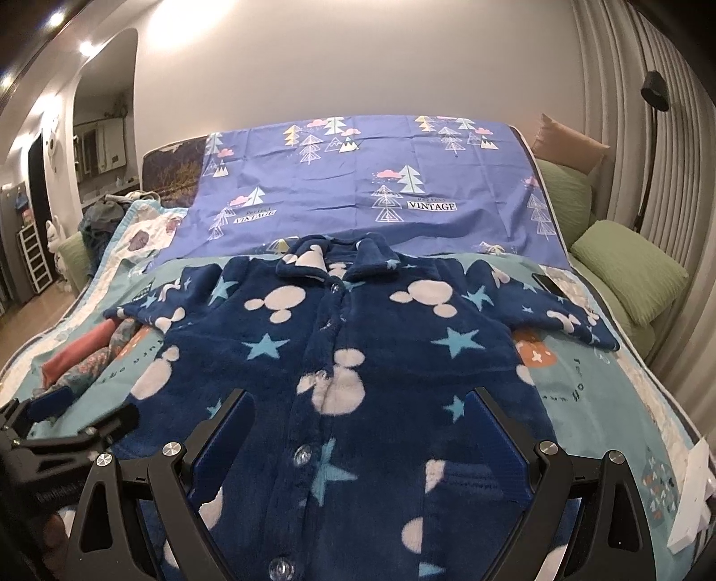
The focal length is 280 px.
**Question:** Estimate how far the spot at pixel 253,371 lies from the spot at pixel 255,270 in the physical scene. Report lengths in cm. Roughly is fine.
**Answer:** The distance is about 22 cm.

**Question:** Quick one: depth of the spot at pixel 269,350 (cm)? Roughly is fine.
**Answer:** It's roughly 28 cm from the lens.

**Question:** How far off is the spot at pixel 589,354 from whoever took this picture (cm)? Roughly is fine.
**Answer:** Looks like 33 cm.

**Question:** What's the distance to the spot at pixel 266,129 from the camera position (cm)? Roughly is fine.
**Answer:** Approximately 103 cm.

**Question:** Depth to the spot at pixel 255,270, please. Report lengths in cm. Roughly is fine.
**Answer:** Depth: 42 cm.

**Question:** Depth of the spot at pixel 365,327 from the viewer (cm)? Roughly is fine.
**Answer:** Looks like 31 cm.

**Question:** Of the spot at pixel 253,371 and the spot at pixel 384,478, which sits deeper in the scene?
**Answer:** Probably the spot at pixel 253,371.

